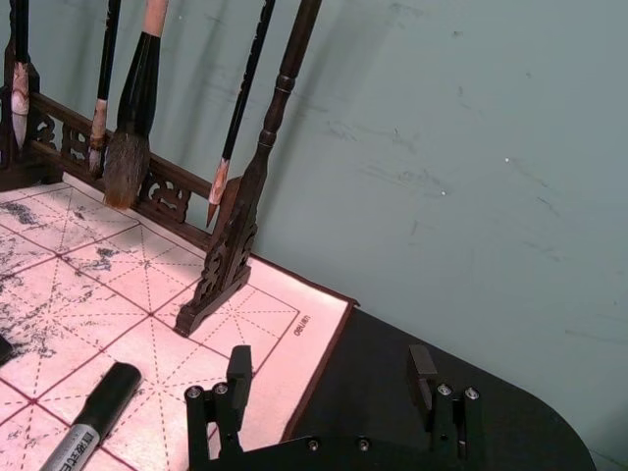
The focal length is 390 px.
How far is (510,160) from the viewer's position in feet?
1.137

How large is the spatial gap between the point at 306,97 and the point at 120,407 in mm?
303

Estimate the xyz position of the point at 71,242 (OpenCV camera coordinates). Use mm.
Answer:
(-221, 7, 352)

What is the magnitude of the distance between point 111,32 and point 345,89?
0.656ft

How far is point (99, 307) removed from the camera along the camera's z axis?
300 millimetres

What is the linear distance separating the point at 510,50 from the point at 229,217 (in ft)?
0.890

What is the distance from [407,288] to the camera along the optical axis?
41.5cm

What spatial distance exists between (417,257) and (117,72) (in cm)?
38.8

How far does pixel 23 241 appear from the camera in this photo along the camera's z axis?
33.1cm

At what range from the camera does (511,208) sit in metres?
0.359

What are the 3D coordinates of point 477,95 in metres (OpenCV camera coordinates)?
(0.146, -0.123, 0.337)

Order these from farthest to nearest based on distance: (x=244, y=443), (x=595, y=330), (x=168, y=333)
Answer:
(x=595, y=330) > (x=168, y=333) > (x=244, y=443)

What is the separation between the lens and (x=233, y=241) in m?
0.309

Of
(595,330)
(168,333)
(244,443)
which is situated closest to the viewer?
(244,443)

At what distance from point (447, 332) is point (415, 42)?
0.292 meters

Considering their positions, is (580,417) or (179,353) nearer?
(179,353)

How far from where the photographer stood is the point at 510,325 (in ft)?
1.296

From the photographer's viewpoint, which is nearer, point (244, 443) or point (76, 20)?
point (244, 443)

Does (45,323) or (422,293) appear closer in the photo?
(45,323)

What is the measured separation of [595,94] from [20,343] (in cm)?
46.7

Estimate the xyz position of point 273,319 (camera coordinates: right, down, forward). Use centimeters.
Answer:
(-3.6, 7.8, 36.0)

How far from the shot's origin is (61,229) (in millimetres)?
364

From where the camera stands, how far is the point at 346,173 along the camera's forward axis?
0.393 meters
